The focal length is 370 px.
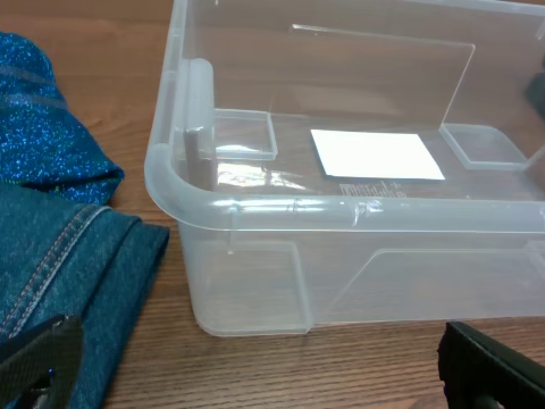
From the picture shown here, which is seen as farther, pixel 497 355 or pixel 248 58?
pixel 248 58

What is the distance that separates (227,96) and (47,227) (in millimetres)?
224

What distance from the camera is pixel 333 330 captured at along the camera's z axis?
0.788 ft

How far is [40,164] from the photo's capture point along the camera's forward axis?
26.1cm

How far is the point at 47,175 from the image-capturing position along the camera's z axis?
25.7 cm

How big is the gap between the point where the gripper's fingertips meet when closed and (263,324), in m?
0.131

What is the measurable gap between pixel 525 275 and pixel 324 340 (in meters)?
0.121

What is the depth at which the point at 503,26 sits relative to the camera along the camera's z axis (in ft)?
1.184

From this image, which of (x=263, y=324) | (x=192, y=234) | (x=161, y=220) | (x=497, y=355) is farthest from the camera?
(x=161, y=220)

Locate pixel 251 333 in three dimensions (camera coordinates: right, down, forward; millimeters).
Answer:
(-13, 80, 227)

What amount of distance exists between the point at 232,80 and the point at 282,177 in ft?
0.373

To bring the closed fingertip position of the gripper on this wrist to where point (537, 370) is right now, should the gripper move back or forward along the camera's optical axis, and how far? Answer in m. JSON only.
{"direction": "back", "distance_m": 0.028}

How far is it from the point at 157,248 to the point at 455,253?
17.4cm

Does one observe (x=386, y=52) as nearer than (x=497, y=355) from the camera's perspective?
No

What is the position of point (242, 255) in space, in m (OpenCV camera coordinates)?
(-0.014, 0.022, 0.163)

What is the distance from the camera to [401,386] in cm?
22.2

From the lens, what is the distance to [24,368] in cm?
7.3

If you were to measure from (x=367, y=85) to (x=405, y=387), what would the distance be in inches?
11.27

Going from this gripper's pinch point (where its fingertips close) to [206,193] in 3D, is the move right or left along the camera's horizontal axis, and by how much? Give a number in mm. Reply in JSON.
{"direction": "left", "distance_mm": 20}

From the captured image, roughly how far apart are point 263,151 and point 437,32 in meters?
0.204

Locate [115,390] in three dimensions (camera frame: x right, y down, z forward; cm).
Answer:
(-8.6, 10.1, 19.6)

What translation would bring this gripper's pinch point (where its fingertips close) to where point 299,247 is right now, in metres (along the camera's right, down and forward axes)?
(0.016, -0.015, 0.067)

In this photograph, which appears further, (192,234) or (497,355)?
(192,234)

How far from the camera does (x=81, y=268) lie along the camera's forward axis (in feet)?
0.660

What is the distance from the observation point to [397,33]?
13.95 inches

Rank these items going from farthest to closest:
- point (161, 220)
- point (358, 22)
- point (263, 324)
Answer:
point (358, 22)
point (161, 220)
point (263, 324)

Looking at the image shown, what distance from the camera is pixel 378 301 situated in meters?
0.217
